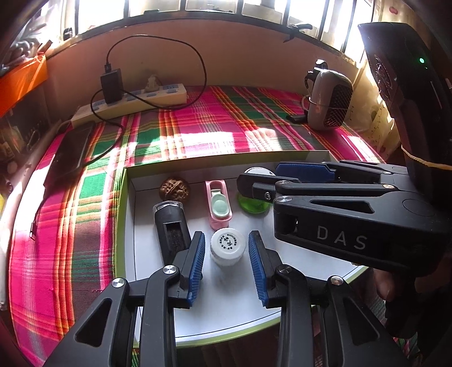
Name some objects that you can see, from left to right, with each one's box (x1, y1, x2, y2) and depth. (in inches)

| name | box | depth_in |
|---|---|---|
| white power strip | [71, 84, 187, 128] | 11.5 |
| black power adapter | [101, 65, 123, 104] | 9.2 |
| shallow white box | [116, 151, 364, 346] | 4.4 |
| black plastic device | [153, 201, 191, 265] | 4.9 |
| white bottle cap | [210, 228, 246, 266] | 4.9 |
| gray portable speaker | [306, 67, 353, 130] | 9.6 |

